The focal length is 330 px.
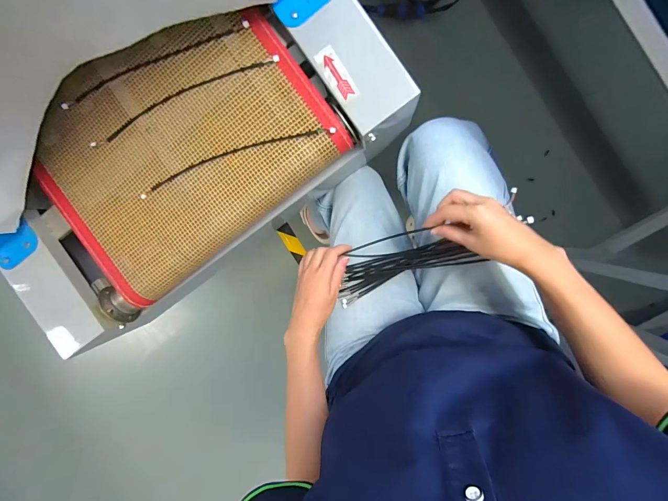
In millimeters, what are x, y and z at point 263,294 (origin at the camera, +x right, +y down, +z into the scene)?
(-294, 184, 1360)

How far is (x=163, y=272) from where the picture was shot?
1.546 feet

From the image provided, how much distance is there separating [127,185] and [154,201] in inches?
1.75

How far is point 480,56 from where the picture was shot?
0.950 m

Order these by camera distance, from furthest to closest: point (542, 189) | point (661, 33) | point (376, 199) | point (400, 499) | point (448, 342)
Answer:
point (542, 189) → point (376, 199) → point (448, 342) → point (661, 33) → point (400, 499)

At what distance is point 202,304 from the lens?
1.224 m

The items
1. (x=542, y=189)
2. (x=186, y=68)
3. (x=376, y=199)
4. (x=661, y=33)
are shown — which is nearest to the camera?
(x=661, y=33)

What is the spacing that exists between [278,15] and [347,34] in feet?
0.289

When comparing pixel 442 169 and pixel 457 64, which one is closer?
pixel 442 169

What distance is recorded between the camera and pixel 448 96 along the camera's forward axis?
1.039 meters

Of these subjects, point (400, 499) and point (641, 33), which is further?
point (641, 33)

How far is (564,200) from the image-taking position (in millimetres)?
915

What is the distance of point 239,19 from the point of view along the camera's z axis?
417mm

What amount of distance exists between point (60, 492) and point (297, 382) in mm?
1857

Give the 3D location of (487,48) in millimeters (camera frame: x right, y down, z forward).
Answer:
(438, -574, 935)

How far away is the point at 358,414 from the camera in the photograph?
0.310 m

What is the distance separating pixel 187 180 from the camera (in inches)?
17.50

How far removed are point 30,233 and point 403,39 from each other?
1041 mm

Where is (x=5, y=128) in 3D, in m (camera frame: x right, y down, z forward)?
(-0.368, -0.136, 0.367)

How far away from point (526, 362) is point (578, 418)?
0.092 meters

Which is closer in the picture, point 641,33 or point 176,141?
point 641,33

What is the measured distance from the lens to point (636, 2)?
259 mm
